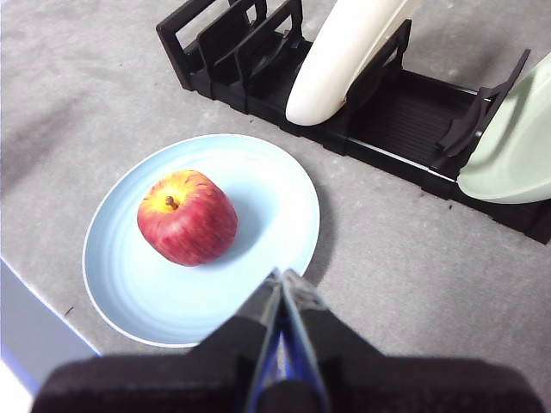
How broad is the apple @ (x=187, y=218), in centimeters?
Answer: ~7.5cm
Which is closer to the camera if you compare the rack @ (x=396, y=112) and the apple @ (x=187, y=218)?
Answer: the apple
Report the depth value at the blue plate @ (x=267, y=202). Answer in centimeters.
Answer: ~35.1cm
